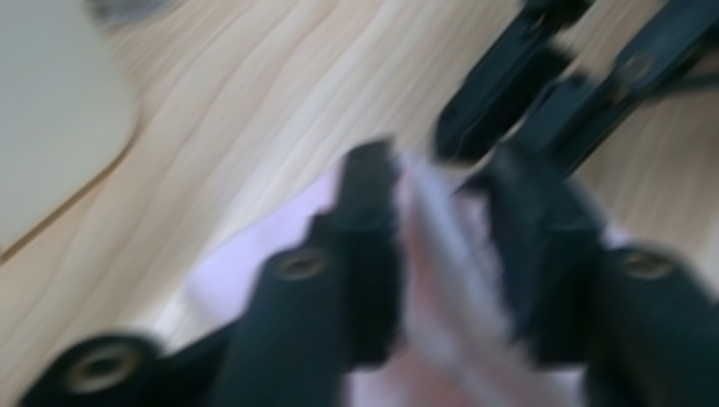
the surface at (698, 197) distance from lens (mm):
149
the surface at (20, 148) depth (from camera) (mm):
136
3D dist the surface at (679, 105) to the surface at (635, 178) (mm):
36
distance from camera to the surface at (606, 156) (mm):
158
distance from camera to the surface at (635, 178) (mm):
154
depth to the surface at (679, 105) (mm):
166
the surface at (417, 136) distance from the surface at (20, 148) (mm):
106
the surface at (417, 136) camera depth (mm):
166
